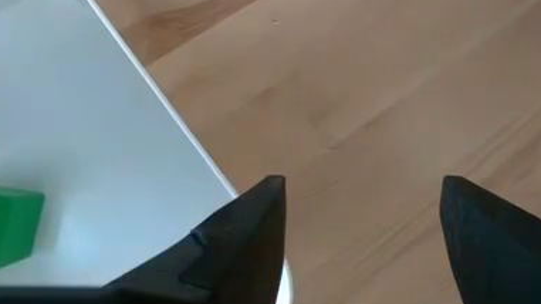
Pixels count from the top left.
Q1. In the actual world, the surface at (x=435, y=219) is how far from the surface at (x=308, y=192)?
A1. 7.1 centimeters

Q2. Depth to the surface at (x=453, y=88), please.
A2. 24.9 centimeters

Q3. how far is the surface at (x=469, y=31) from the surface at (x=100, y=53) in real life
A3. 20.2 centimeters

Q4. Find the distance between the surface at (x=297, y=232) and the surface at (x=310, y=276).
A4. 2.3 centimeters

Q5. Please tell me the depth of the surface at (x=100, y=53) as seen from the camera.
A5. 24.1 centimeters

